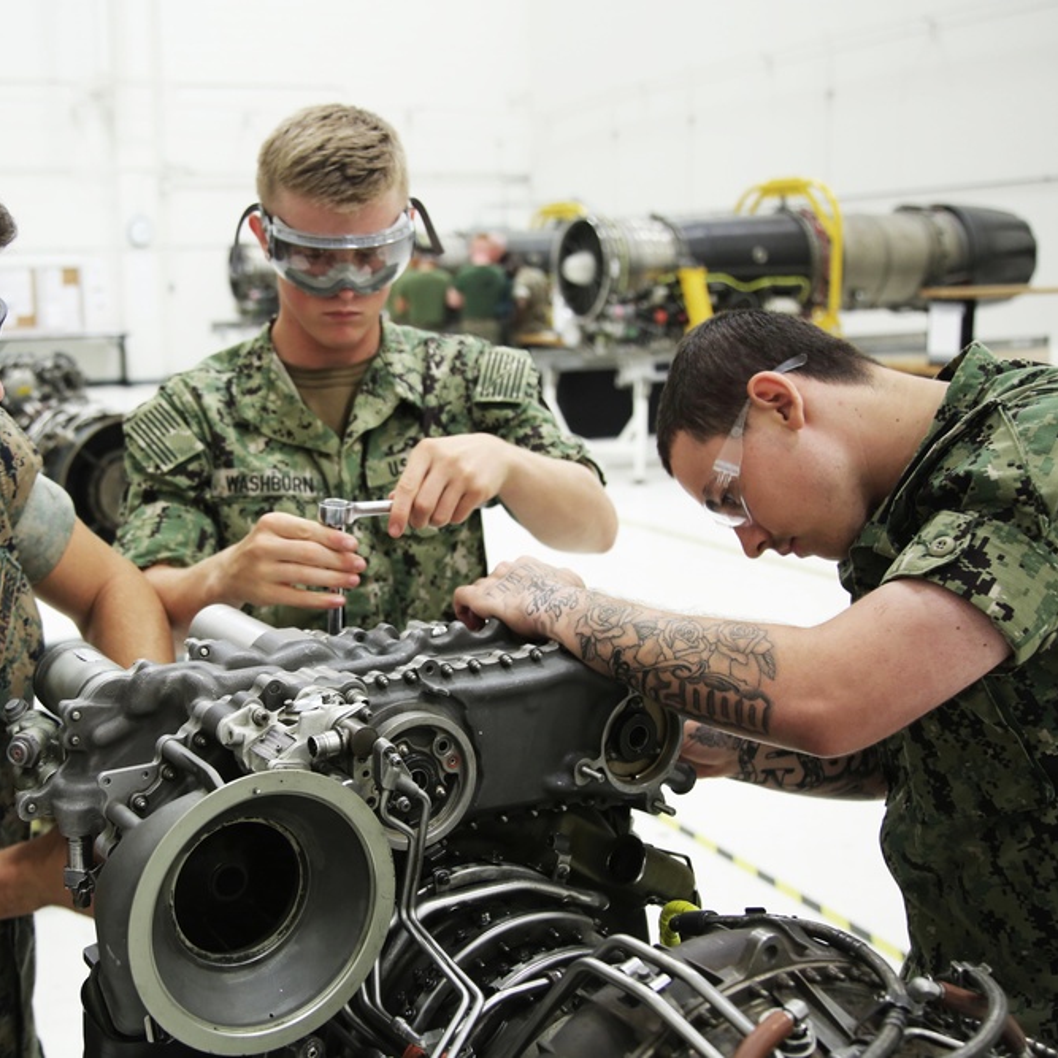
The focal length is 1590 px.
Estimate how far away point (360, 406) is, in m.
2.113
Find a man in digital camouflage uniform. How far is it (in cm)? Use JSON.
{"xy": [341, 419], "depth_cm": 213.7}
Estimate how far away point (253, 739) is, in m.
1.407
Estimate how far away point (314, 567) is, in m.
1.859
